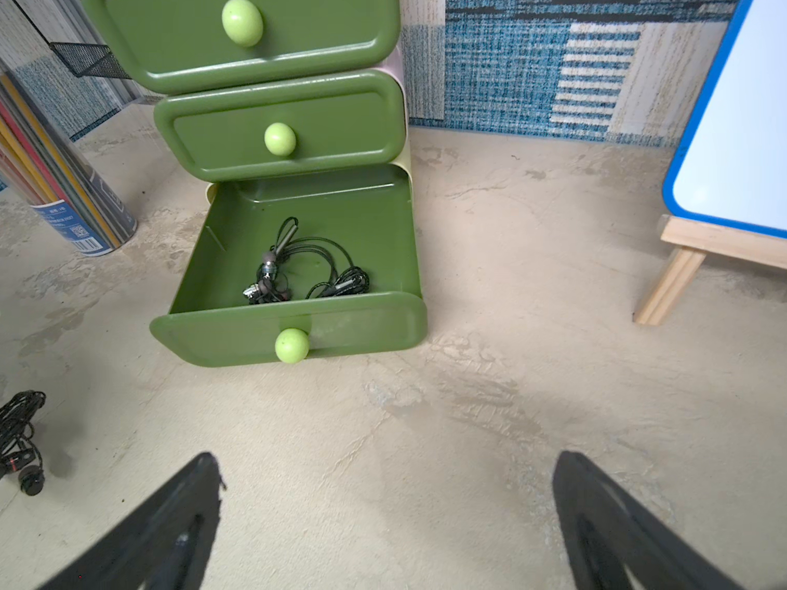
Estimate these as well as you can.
If I flick the round green knob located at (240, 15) sideways toward whichever left-or-right border of the image is closest, does it go left or right? -> Left
If the round green knob swapped spots with whatever lies at the centre of the frame, would the round green knob head right or left? -> Right
Pushing the whiteboard located at (784, 156) leftward: does that bring it nearer the image centre? -> Yes
